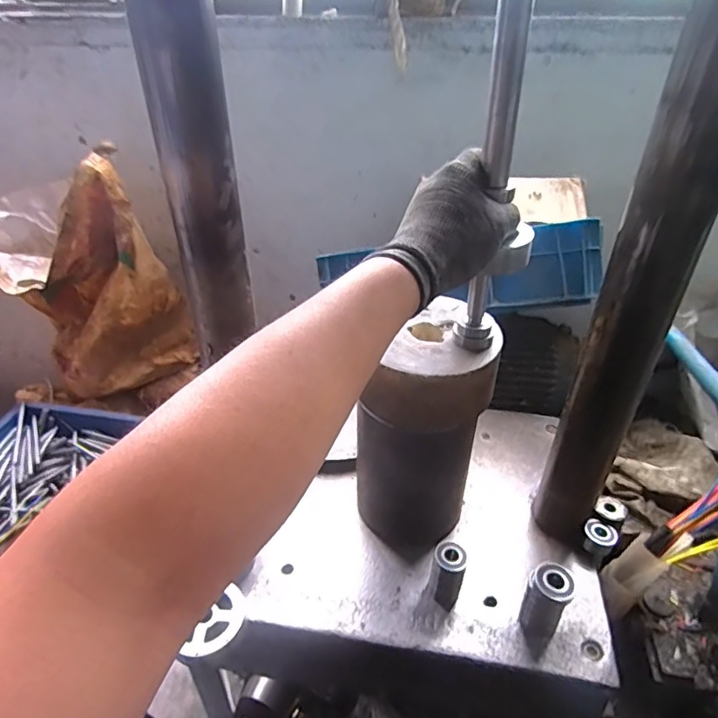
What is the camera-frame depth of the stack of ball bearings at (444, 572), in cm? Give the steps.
Edge pixels: (453, 541), (441, 607)
True size across the view: about 6.9 cm
Size in the image = sqrt((453 - 441)^2 + (607 - 541)^2) = 67 px
Focal length: about 520 px
Distance from the camera = focal length * true size / size in the image = 520 * 6.9 / 67 = 53.6 cm
